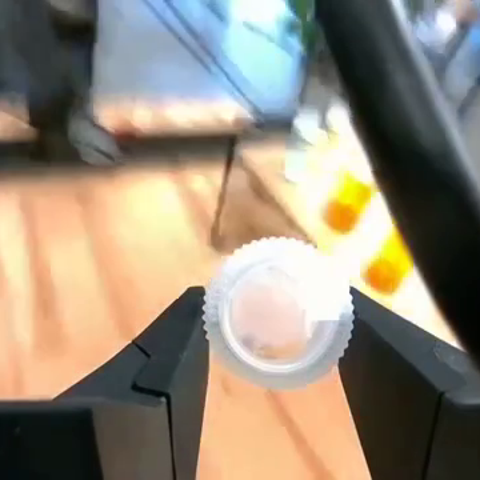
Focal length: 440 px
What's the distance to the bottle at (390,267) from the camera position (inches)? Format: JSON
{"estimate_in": 14.0}

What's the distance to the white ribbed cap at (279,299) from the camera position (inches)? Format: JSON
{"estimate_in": 3.5}

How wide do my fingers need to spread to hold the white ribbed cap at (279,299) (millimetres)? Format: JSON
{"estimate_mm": 31}

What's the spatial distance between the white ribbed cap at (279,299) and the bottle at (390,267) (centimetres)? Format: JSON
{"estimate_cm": 29.1}

